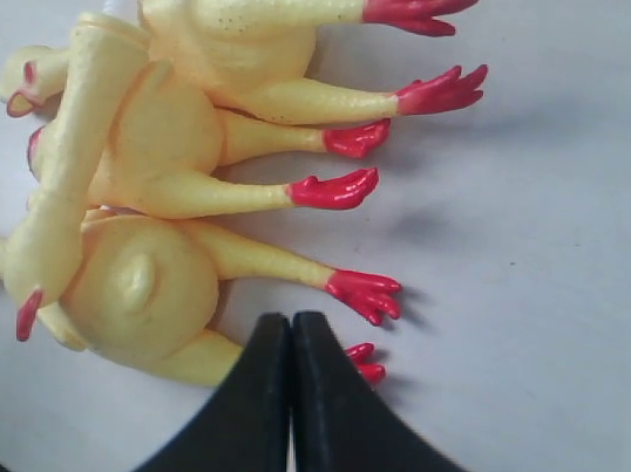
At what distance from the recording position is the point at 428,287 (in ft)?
0.995

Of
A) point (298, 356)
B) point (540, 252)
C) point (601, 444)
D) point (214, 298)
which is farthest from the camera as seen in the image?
point (214, 298)

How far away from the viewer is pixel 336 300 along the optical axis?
0.318 meters

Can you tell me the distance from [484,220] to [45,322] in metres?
0.240

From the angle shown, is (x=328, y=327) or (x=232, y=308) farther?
(x=232, y=308)

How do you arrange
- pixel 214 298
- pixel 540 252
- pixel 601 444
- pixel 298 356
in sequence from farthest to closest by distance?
pixel 214 298, pixel 540 252, pixel 601 444, pixel 298 356

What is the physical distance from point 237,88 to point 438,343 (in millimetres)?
175

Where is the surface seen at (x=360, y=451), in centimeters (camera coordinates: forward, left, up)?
(7.1, -0.5, -2.6)

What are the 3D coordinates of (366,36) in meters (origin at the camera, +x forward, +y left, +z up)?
(0.353, -0.032, 0.123)

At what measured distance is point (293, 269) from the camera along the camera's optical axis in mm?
309

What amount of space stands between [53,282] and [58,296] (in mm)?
13

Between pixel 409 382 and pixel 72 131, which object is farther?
pixel 409 382

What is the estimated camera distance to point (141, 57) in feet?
0.926

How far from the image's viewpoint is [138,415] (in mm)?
348

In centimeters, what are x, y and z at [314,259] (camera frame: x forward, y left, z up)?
(32.9, 0.0, -1.3)

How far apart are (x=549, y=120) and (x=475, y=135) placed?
0.120ft

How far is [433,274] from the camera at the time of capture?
304 millimetres

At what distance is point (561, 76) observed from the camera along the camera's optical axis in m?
0.305

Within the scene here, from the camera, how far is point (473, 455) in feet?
0.915

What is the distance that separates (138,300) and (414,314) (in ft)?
0.453

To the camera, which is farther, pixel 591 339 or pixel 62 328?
pixel 62 328

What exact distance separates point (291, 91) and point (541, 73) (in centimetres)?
13.3

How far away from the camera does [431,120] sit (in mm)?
325
